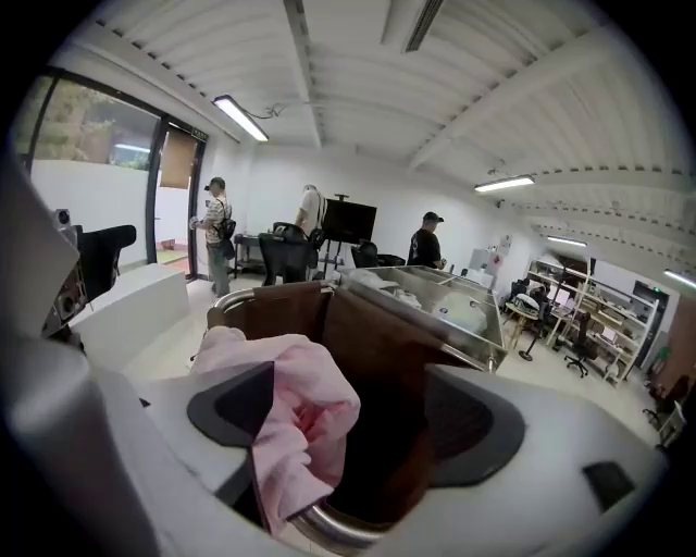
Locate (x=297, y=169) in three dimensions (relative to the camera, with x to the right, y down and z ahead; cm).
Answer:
(-106.4, -222.2, 282.1)

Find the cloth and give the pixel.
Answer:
[289, 415]

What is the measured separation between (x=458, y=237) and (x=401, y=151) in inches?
88.40

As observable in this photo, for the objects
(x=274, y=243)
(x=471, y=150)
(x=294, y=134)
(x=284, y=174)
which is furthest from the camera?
(x=284, y=174)

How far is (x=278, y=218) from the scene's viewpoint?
3.07 m

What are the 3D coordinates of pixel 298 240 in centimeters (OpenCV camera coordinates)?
(-45.7, -34.4, 137.5)

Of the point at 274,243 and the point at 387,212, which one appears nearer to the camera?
the point at 274,243

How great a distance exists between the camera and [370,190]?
3007mm

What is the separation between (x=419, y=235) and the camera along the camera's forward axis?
6.595 feet

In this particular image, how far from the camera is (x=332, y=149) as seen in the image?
273.8 centimetres

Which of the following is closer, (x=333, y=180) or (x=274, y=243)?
(x=274, y=243)

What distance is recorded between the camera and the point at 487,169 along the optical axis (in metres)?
2.06

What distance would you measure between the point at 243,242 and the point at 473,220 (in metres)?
5.04

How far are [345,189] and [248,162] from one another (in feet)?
6.80

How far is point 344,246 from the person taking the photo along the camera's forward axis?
10.375ft

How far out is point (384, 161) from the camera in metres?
2.84

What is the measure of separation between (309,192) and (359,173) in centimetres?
147.0

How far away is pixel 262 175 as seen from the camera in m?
2.80
